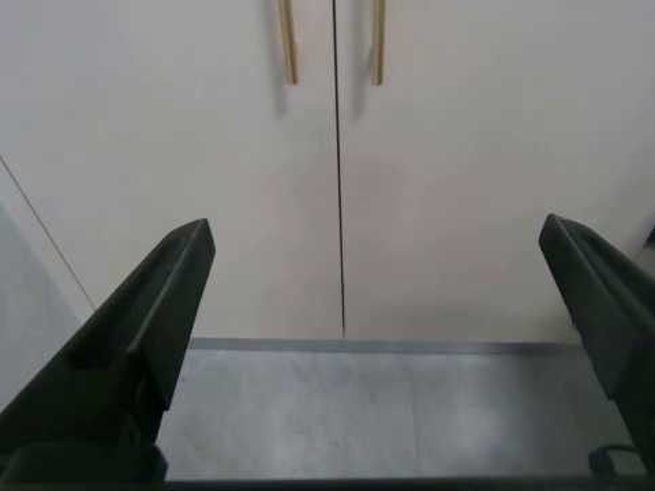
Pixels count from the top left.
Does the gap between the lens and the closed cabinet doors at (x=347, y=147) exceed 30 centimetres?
Yes.
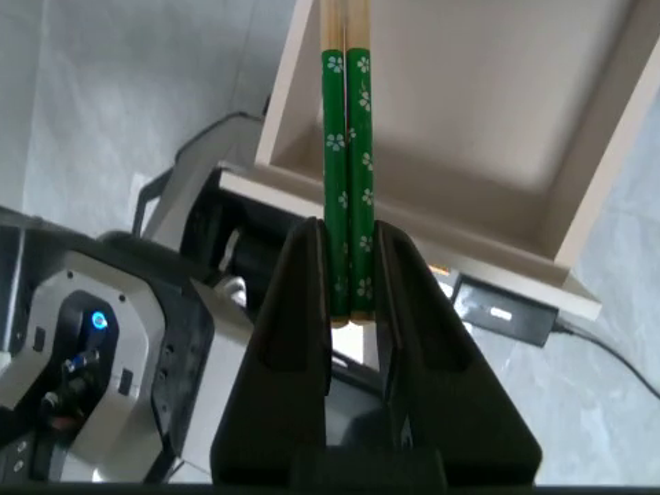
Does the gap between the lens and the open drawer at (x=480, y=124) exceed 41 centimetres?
Yes.
